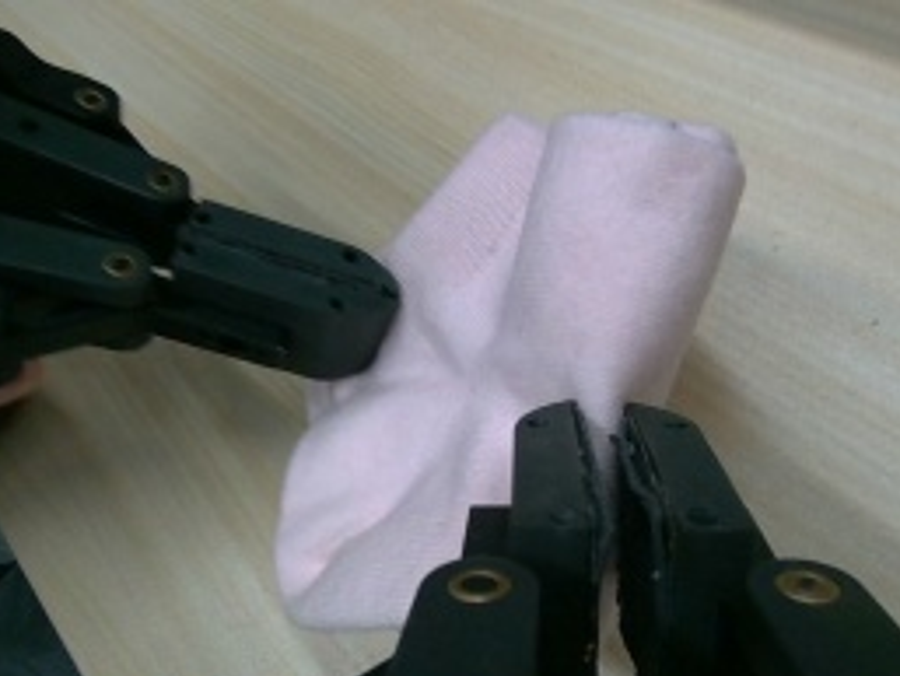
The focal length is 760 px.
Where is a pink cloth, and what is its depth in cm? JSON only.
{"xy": [555, 253], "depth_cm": 9.6}
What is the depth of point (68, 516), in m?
0.190
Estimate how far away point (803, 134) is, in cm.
16.3
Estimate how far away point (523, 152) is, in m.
0.122
